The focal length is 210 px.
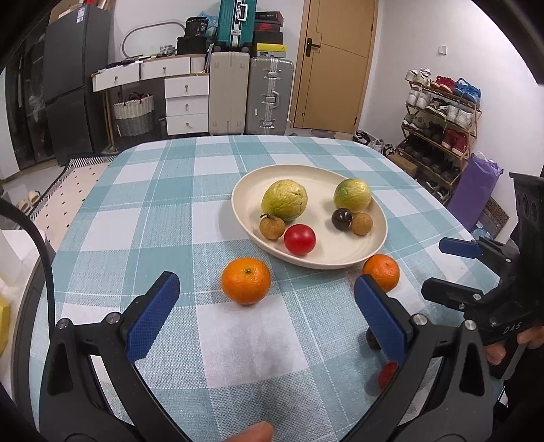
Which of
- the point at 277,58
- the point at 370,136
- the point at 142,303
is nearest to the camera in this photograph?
the point at 142,303

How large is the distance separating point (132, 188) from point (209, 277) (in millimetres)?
256

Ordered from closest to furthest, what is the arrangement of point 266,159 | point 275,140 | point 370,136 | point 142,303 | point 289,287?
point 142,303
point 289,287
point 266,159
point 275,140
point 370,136

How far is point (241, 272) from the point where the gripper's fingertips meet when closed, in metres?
0.067

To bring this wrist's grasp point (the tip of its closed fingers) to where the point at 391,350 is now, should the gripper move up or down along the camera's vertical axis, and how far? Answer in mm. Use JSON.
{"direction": "down", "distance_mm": 22}

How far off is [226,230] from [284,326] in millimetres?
152

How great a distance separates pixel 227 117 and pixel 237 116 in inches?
3.48

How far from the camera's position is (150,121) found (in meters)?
1.640

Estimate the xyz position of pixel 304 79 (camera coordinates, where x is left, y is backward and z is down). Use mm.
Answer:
(-453, -2103, -1594)

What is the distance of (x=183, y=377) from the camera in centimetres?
13.1

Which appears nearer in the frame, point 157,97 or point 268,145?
point 268,145

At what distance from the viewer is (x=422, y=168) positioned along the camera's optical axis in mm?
1613

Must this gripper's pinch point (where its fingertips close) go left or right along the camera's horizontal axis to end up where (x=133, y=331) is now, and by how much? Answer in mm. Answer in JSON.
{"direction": "left", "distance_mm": 50}

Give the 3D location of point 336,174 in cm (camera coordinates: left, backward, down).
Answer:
(-13.4, -38.4, -7.4)

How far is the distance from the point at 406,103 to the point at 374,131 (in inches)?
35.05

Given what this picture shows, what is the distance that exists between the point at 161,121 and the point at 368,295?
6.964 ft

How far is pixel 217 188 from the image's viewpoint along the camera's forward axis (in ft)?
1.198

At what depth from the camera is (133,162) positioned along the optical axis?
1.388 feet

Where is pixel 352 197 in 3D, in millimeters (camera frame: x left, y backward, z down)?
(-134, -304, -25)

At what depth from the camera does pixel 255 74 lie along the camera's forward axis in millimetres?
1496

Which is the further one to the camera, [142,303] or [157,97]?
[157,97]

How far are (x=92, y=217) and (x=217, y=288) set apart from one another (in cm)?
25.9

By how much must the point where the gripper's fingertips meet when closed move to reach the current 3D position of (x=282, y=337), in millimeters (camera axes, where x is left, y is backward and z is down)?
(-16, -47, 87)

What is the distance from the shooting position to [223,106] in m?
1.677

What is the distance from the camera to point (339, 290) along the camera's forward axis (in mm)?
225

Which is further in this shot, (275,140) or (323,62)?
(323,62)

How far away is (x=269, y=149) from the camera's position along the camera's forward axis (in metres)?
0.530
